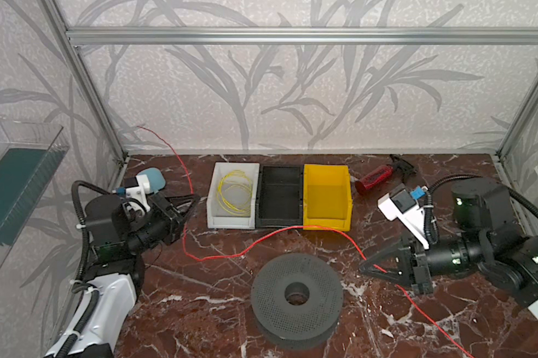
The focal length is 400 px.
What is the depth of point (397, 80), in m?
1.09
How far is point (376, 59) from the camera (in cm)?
104.4
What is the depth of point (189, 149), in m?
1.28
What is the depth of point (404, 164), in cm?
118.6
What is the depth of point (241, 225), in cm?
104.4
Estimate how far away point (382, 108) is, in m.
1.17
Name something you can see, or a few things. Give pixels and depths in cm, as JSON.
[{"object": "grey cable spool", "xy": [299, 327], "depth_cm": 82.4}, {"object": "red black spray bottle", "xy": [370, 178], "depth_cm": 112.7}]
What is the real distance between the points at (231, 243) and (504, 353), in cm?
67.2
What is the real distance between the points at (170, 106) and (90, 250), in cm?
60.2
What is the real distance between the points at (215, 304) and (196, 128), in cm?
54.4
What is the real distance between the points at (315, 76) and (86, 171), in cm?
67.6
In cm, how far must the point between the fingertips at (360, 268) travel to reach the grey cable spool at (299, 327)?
27.5
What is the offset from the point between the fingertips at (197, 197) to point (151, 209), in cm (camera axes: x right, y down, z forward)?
-6.6, 2.2, -7.6
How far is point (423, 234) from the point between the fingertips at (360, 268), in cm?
11.4
